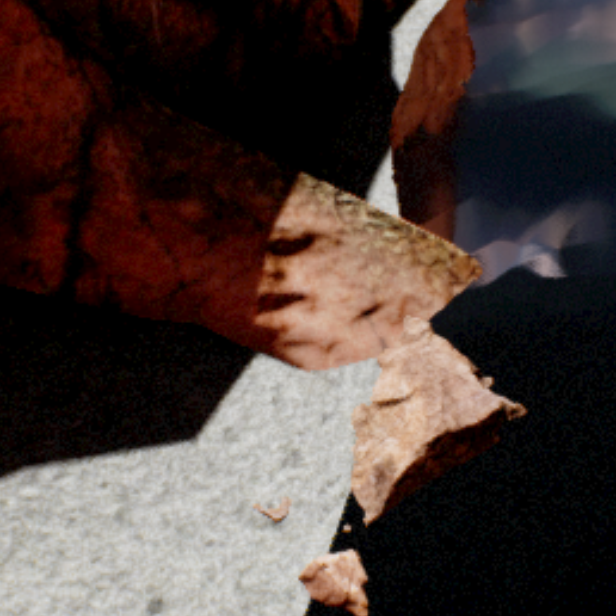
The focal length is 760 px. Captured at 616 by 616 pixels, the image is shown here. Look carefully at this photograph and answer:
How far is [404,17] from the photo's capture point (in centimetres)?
2242

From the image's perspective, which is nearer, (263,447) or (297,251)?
(263,447)

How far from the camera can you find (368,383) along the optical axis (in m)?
10.5

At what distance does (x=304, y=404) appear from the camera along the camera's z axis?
10209 mm

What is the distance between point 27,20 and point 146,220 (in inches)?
146

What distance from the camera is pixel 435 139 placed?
1608cm

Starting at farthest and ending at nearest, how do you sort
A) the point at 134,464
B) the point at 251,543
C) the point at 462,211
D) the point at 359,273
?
the point at 462,211 → the point at 359,273 → the point at 134,464 → the point at 251,543

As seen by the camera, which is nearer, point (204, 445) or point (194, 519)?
point (194, 519)

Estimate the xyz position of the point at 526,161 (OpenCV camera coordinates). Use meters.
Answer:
(4.18, -2.80, 14.45)

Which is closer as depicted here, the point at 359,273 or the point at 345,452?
the point at 345,452

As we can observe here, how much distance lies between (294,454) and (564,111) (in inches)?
399

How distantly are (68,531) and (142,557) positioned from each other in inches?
34.9

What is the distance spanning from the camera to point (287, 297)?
36.9 ft

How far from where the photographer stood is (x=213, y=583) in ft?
27.1

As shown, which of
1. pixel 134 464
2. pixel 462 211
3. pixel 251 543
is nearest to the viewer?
pixel 251 543

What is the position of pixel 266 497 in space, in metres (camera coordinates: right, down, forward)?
(-0.49, 2.25, 9.10)

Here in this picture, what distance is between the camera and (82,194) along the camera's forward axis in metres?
11.6

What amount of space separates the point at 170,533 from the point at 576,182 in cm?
925

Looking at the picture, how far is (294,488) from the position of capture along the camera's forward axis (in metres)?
9.22

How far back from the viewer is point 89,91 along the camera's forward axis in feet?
40.0

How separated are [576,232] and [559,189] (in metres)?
1.44

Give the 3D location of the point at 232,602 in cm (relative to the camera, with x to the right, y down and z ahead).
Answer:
(-79, 312, 812)

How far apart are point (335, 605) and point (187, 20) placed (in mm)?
13247
